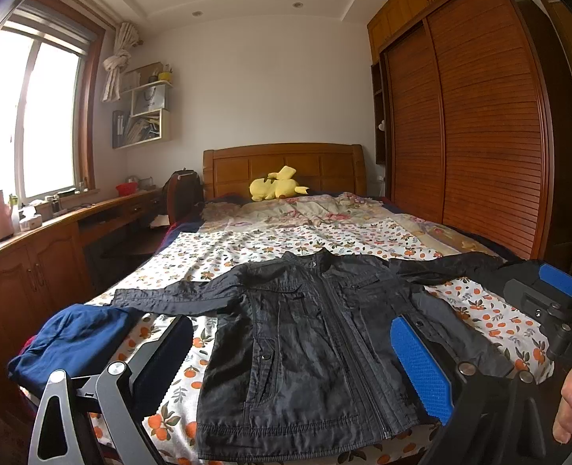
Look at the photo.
The spot at pixel x=323, y=305 and the spot at pixel x=445, y=205: which one is nearer to the camera?
The spot at pixel x=323, y=305

Is the gap between the camera and the spot at pixel x=275, y=171 smaller than 1 meter? True or false?
False

What's the range from the camera to the spot at pixel x=165, y=130?
About 1.92 meters

Taking 1 meter as the threshold, is the spot at pixel x=202, y=180 beyond it from the camera? True or false?
True

Okay, the spot at pixel x=346, y=230 versus the spot at pixel x=184, y=135: which one's closer to the camera?
The spot at pixel x=346, y=230

